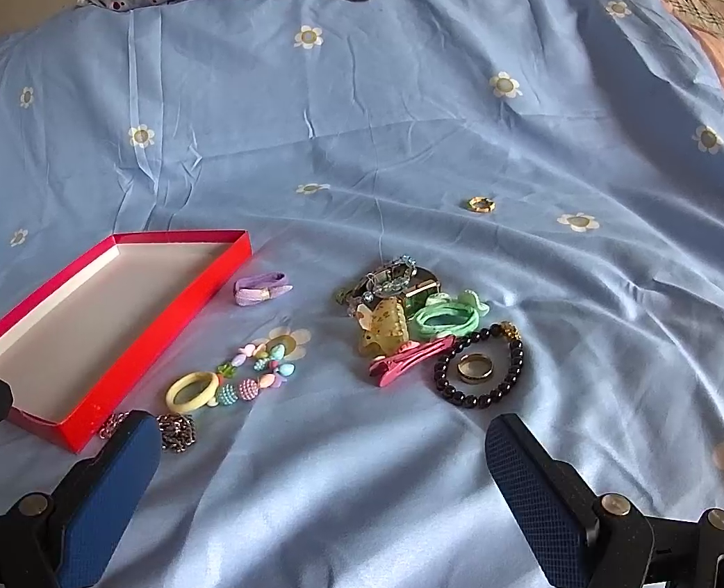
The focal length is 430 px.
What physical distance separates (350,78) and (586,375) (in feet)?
1.843

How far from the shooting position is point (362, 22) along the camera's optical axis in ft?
1.970

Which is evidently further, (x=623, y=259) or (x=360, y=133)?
(x=360, y=133)

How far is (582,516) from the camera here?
6.7 centimetres

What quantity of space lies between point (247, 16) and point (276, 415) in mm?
672

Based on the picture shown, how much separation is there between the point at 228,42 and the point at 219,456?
668 millimetres

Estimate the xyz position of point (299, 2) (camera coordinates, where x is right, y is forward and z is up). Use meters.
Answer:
(-0.095, 0.601, 0.498)

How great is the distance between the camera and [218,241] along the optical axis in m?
0.448

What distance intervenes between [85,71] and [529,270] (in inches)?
30.82

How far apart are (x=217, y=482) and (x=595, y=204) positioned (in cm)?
47.7

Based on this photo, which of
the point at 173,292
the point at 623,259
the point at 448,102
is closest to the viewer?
the point at 623,259

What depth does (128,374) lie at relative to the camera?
10.46 inches

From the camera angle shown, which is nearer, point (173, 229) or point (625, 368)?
point (625, 368)

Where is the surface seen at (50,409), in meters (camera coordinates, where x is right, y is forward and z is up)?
(-0.238, 0.256, -0.090)

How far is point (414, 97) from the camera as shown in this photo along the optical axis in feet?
1.948

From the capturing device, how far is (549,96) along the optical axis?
1.821 feet

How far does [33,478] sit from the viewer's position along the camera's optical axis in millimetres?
197

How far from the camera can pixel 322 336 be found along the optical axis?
0.308 meters

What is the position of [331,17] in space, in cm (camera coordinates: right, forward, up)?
(-4.0, 60.4, 46.0)

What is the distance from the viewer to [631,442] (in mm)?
184

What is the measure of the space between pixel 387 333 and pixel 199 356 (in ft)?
0.464

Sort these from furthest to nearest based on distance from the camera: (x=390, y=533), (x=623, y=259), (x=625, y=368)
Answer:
(x=623, y=259), (x=625, y=368), (x=390, y=533)

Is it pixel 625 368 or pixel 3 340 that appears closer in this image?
pixel 625 368
